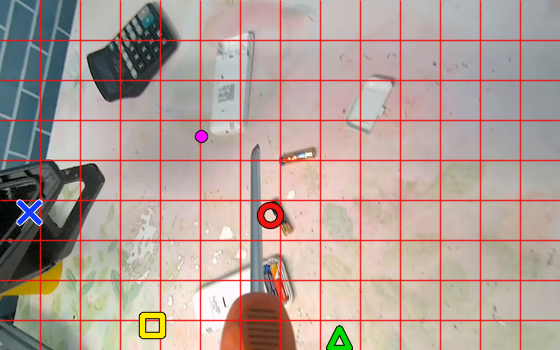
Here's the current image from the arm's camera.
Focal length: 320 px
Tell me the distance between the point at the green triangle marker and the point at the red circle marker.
15.3 centimetres
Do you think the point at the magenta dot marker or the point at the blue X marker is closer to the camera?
the point at the blue X marker
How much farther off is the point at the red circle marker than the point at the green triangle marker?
7.1 centimetres
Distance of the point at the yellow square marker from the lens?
42.9 centimetres
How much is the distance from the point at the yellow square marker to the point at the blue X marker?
32.0 centimetres
